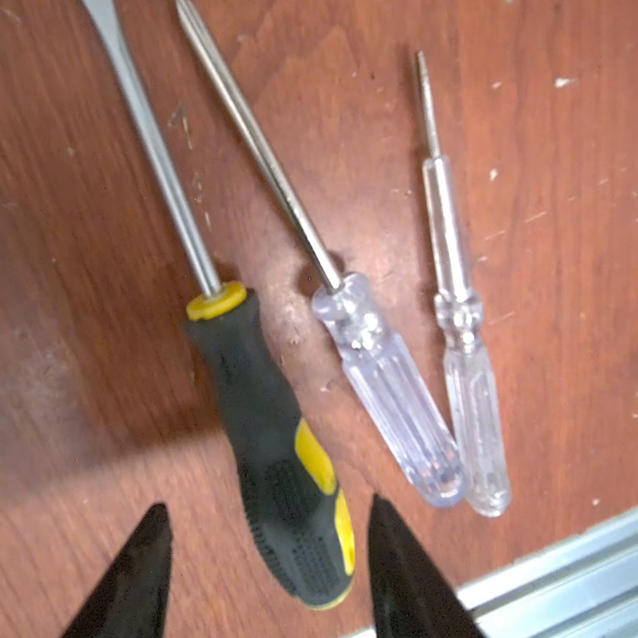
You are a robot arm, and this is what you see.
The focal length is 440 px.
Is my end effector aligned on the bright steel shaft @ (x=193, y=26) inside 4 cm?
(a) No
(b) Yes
a
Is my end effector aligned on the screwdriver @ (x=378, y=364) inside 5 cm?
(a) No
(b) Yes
b
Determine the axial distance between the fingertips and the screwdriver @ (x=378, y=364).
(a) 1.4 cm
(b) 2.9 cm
b
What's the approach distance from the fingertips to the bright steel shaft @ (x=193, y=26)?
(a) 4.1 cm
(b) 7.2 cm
a
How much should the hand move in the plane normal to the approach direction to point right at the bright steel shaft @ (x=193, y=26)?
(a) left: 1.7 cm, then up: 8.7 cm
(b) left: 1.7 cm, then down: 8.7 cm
a
